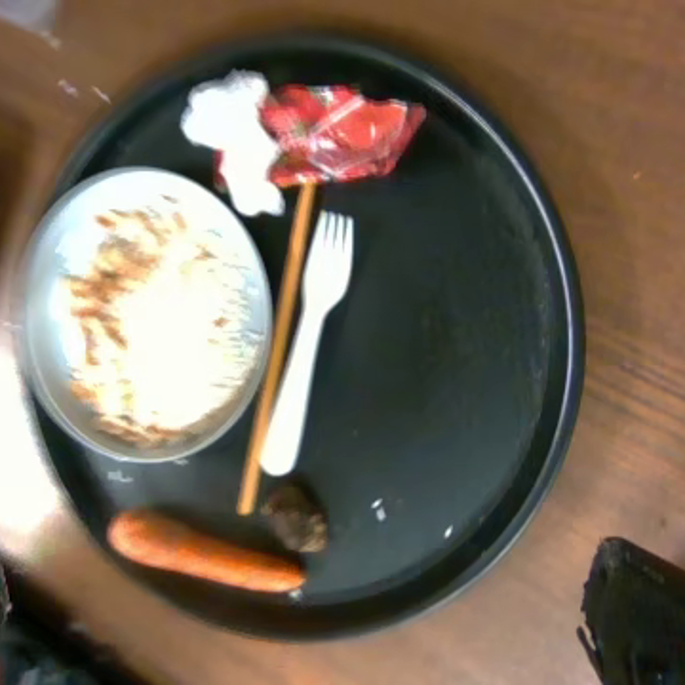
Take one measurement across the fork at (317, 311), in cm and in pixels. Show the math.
Real size ~ 16.2 cm
Edges: (279, 474), (341, 215)
Size in the image = sqrt((341 - 279)**2 + (474 - 215)**2) = 266 px
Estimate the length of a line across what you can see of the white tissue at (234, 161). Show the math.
Real size ~ 7.8 cm
Edges: (220, 80), (243, 213)
Size in the image = sqrt((243 - 220)**2 + (213 - 80)**2) = 135 px
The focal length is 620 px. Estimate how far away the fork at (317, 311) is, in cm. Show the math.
Depth = focal length * real size / size in the image = 620 * 16.2 / 266 = 37.8 cm
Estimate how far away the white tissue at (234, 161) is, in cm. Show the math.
Depth = focal length * real size / size in the image = 620 * 7.8 / 135 = 35.8 cm
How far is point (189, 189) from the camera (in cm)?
38.5
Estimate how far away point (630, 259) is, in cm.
31.8
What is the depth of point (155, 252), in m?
0.40
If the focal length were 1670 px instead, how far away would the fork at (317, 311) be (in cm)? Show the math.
Depth = focal length * real size / size in the image = 1670 * 16.2 / 266 = 101.7 cm
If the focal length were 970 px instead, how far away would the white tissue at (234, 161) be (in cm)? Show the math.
Depth = focal length * real size / size in the image = 970 * 7.8 / 135 = 56.0 cm
